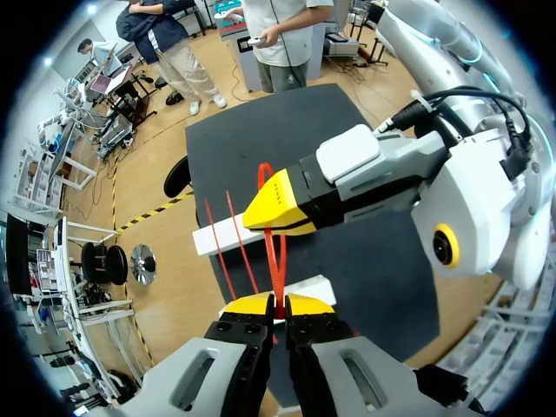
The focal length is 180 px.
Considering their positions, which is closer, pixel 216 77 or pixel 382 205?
pixel 382 205

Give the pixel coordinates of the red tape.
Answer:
(273, 262)

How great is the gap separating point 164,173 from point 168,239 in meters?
0.634

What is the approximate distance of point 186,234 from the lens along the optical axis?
1.340 m

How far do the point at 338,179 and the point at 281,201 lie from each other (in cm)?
3.4

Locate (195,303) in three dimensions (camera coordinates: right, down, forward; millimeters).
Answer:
(-686, 707, 1228)

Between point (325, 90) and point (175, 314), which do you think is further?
point (175, 314)

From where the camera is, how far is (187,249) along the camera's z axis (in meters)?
1.315

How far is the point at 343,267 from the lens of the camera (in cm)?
50.7

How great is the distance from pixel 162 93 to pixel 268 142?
245.6cm

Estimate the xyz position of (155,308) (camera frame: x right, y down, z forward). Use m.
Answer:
(-1.161, 0.860, 1.222)

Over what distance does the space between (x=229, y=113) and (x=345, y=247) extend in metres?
0.648

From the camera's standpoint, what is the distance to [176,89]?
1272mm

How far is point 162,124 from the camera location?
1597mm

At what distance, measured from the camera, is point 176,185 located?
782mm

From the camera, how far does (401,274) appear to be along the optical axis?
48.8 cm

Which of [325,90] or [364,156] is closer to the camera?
[364,156]

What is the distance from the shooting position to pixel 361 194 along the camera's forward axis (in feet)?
0.316
